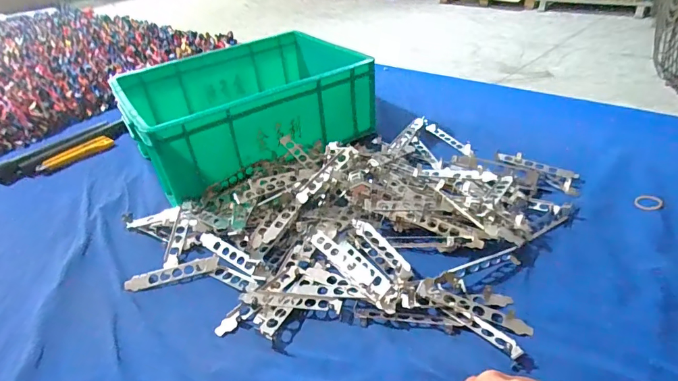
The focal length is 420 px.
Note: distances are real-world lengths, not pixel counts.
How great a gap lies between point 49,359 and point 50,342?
0.028 meters

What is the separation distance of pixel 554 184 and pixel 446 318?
0.307 metres

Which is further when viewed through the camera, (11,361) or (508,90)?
(508,90)

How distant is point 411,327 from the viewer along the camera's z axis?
1.448ft

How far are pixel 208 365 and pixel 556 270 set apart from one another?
399mm

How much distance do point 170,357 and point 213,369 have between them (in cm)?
5.4

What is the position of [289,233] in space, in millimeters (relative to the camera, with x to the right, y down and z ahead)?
(-68, 59, 574)

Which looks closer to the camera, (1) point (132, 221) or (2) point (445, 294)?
(2) point (445, 294)

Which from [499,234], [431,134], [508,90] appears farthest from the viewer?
[508,90]

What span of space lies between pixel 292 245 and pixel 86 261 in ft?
0.968

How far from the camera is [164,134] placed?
1.950ft

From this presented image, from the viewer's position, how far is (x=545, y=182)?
0.624 metres

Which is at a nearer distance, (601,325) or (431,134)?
(601,325)

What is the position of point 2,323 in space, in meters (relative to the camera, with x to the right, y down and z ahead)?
(-0.412, 0.162, 0.514)

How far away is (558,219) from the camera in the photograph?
0.547m

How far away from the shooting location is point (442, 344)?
41.9cm

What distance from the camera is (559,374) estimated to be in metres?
0.387

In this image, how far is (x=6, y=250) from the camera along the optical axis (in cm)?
62.9

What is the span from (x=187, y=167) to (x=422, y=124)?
440 millimetres

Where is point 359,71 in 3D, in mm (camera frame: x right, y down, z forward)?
(36, -209, 737)

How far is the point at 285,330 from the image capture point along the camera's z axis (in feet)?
1.494

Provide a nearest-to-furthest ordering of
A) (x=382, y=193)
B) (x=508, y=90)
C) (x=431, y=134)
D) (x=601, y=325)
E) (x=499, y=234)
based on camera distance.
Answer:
(x=601, y=325)
(x=499, y=234)
(x=382, y=193)
(x=431, y=134)
(x=508, y=90)

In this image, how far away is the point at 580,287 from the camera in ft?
1.525
